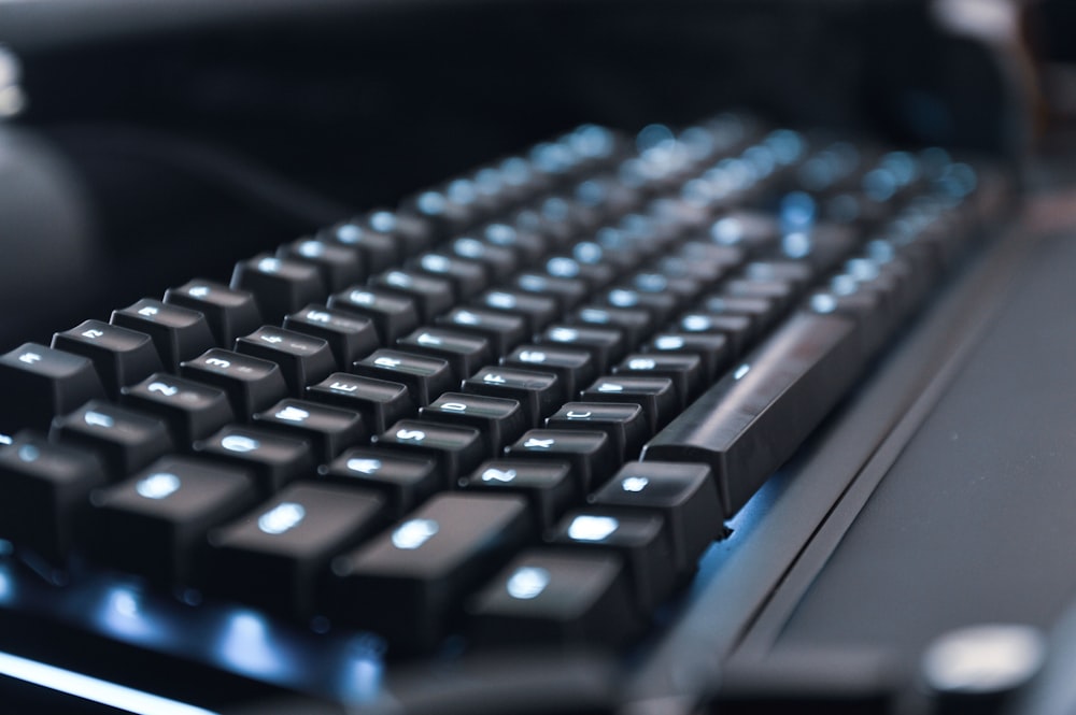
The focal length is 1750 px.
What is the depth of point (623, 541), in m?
0.305
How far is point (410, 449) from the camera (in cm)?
33.0
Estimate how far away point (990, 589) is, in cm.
31.0
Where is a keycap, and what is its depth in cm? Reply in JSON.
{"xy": [763, 405], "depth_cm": 36.0}
